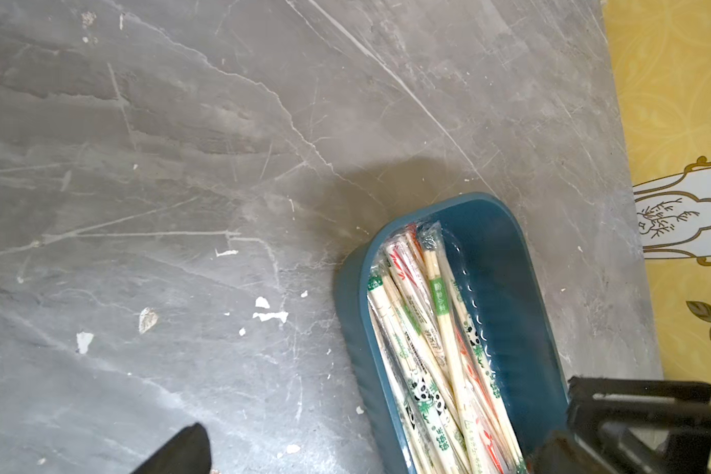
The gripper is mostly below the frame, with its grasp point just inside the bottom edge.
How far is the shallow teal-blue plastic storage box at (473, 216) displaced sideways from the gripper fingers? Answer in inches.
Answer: Right 4 inches.
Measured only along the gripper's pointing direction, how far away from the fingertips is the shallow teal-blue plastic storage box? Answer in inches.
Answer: 8 inches.
